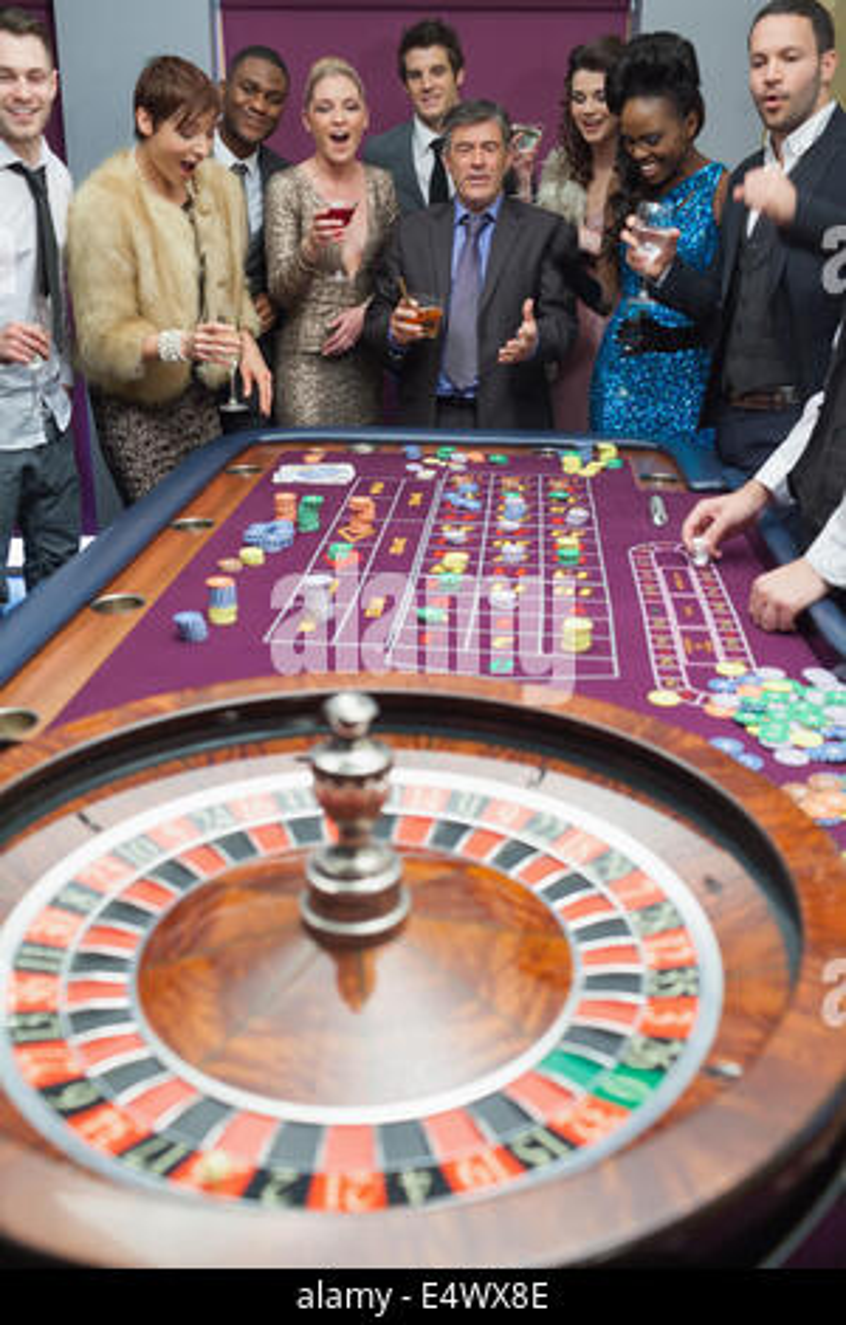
**What is the longest measurement of the martini glass at (x=650, y=241)?**
0.6ft

**camera to the man with beard at (x=255, y=156) distance pls**
14.9ft

**What's the range from the camera to the woman in gold sequin dress at (x=328, y=260)?**
13.4ft

